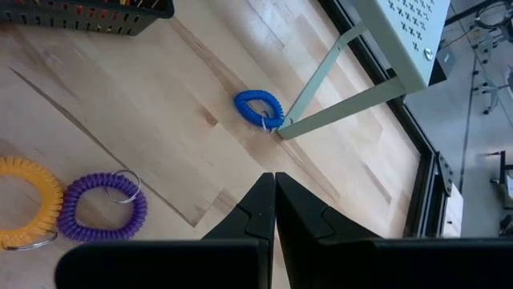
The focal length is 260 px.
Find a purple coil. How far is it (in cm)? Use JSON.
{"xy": [78, 233], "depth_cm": 16.7}
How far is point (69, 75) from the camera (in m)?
0.188
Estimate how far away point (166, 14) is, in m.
0.182
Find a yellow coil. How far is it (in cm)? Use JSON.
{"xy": [18, 167], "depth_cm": 15.7}
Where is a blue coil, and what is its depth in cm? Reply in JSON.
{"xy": [248, 95], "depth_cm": 27.1}
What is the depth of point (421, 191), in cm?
44.0
